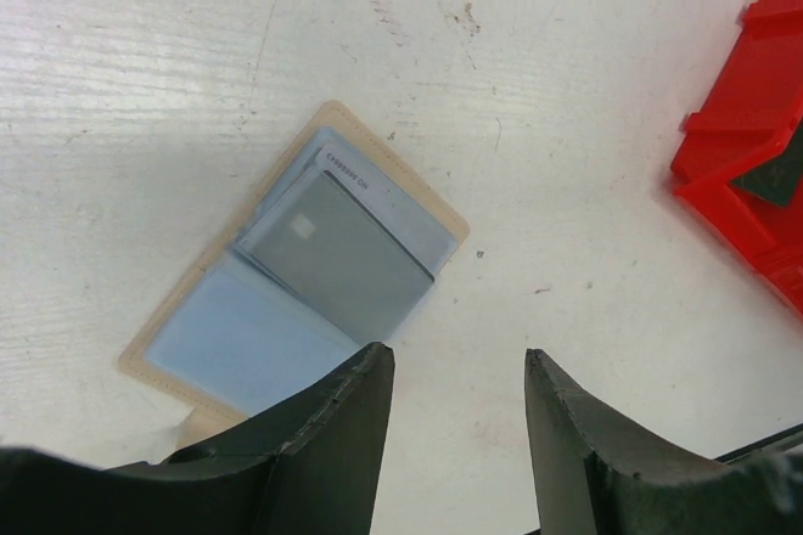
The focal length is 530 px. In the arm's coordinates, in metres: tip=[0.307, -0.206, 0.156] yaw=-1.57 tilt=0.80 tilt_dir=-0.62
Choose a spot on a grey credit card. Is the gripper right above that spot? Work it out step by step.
Grey credit card: at (316, 242)
Going straight down, the gripper lands at: (324, 270)
Gap right in the image ≈ -0.003 m
Gap up in the image ≈ 0.015 m
Image right, in the arm's axes = (cos(yaw), sin(yaw)) = (cos(-1.57), sin(-1.57)) = (0.001, -1.000)
Image up, in the arm's axes = (-sin(yaw), cos(yaw)) = (1.000, 0.001)
Move = gap right × image right + gap up × image up = -0.003 × (0.001, -1.000) + 0.015 × (1.000, 0.001) = (0.015, 0.003) m
Goal = tip + move = (0.307, -0.206) + (0.015, 0.003) = (0.322, -0.203) m
Distance to move = √(0.015² + 0.003²) = 0.015 m
Lined up (within 0.02 m)? 0.015 < 0.02, so yes
